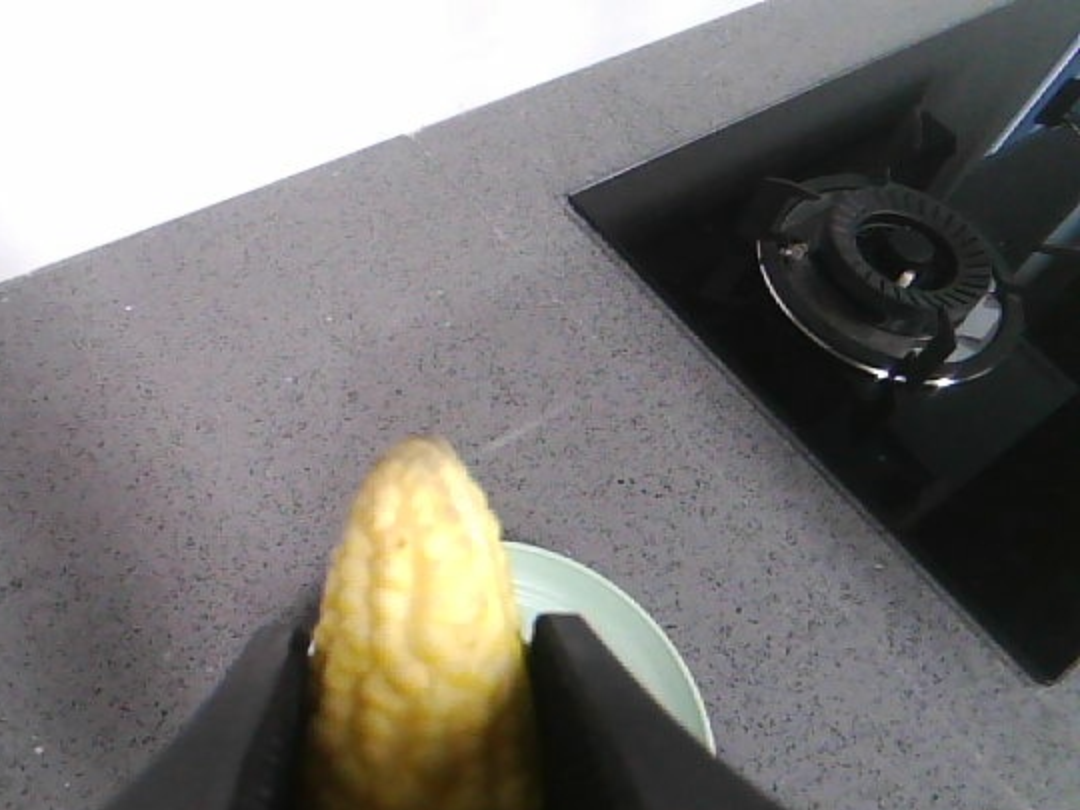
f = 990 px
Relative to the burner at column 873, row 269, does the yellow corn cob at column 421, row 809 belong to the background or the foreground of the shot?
The foreground.
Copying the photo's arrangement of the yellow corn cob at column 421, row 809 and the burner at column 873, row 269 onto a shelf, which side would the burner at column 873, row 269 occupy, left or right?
Right.
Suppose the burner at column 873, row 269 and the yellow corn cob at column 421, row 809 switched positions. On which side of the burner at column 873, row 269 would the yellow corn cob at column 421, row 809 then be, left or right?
Right.
